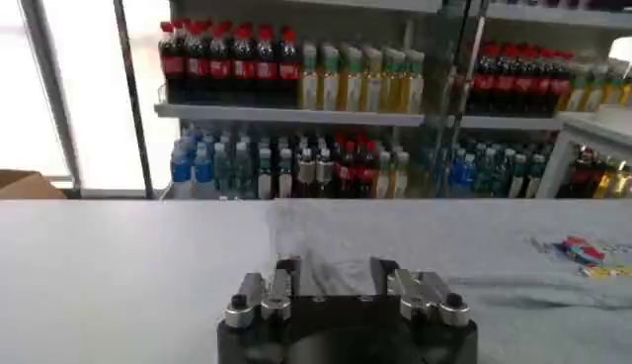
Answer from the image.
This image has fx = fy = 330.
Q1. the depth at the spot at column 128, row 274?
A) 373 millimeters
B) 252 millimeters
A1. B)

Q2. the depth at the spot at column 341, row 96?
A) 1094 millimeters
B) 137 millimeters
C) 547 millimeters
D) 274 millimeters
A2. A)

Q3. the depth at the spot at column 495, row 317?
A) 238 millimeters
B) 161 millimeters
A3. A)

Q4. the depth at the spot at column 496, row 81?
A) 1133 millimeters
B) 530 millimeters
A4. A)

